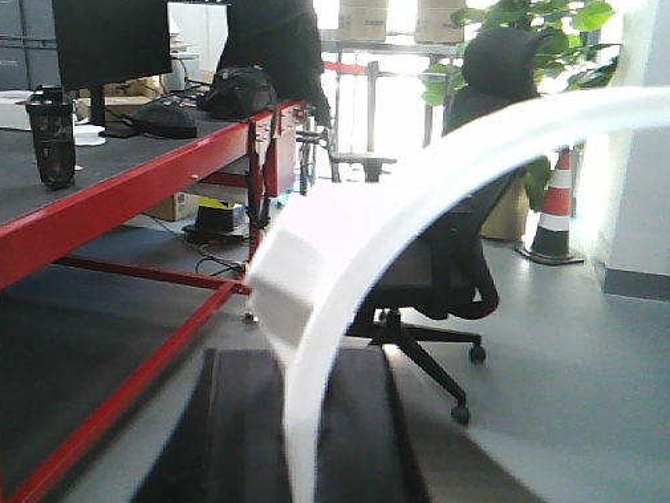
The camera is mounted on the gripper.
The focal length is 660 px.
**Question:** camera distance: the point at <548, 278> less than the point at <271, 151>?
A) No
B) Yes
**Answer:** A

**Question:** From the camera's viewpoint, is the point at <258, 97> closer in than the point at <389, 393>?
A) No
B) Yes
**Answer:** A

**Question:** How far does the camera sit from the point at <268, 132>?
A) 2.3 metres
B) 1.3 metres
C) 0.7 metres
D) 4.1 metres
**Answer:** A

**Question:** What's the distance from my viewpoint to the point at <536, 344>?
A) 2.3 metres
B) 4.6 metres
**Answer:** A

